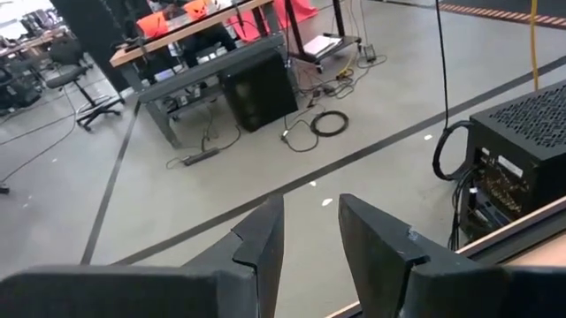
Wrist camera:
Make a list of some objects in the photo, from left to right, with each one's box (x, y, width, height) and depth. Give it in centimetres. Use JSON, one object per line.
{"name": "wooden workbench", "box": [0, 28, 66, 29], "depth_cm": 373.4}
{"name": "black office chair", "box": [46, 39, 79, 93], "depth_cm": 341.9}
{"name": "black power strip", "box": [182, 148, 38, 19], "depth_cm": 220.4}
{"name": "black computer case", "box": [220, 50, 78, 82], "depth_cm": 214.7}
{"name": "black metal cart", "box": [285, 0, 77, 73], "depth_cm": 271.9}
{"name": "coiled black cable", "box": [432, 120, 40, 61], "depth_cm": 112.8}
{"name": "black computer case", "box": [461, 81, 105, 158], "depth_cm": 69.9}

